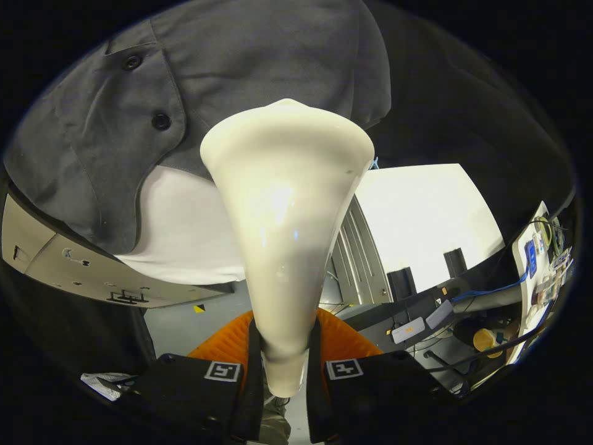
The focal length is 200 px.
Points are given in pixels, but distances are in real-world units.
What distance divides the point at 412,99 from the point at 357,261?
0.844 m

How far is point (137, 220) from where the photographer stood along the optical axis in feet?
0.613

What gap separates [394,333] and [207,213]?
0.713 m

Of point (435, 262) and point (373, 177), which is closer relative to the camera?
point (435, 262)

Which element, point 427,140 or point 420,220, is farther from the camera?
point 427,140

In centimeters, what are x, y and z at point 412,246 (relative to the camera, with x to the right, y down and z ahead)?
(28.3, 6.3, 43.4)

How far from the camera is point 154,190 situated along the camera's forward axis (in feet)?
0.546

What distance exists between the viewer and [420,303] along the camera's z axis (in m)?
0.569

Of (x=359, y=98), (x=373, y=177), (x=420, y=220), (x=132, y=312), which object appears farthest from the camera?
(x=132, y=312)

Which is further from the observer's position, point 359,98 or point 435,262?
point 435,262

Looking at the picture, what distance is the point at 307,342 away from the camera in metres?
0.100

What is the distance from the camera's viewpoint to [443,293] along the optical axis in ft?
1.843

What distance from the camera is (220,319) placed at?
104.3 centimetres

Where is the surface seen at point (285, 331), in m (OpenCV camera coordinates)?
(-0.006, 0.068, 0.096)

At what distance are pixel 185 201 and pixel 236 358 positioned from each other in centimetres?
17.5

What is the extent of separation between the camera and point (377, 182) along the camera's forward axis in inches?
19.83

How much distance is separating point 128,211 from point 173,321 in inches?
51.40

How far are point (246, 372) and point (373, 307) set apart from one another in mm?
999

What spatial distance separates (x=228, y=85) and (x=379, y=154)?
103.6 centimetres

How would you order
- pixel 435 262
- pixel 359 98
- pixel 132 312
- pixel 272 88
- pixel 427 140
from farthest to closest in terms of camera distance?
pixel 132 312 > pixel 427 140 > pixel 435 262 > pixel 359 98 > pixel 272 88

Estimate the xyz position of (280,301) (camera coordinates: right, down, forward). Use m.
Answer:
(-0.008, 0.047, 0.098)

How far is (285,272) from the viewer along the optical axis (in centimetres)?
9.9

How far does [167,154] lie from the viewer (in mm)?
137
